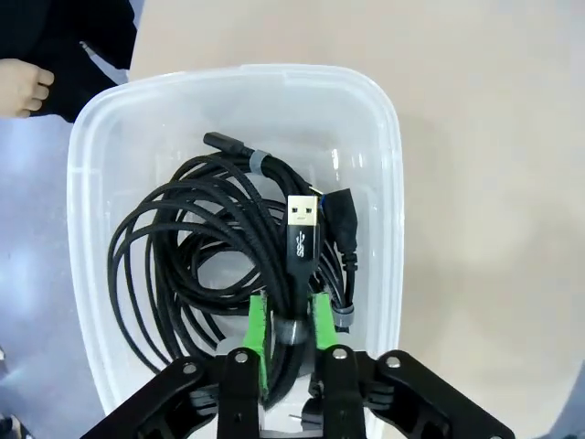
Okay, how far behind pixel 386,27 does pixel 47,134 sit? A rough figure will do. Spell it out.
nine hundred forty-eight millimetres
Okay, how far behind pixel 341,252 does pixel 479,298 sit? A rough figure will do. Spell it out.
fifty-five millimetres
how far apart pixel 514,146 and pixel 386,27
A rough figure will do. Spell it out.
one hundred seventy-four millimetres
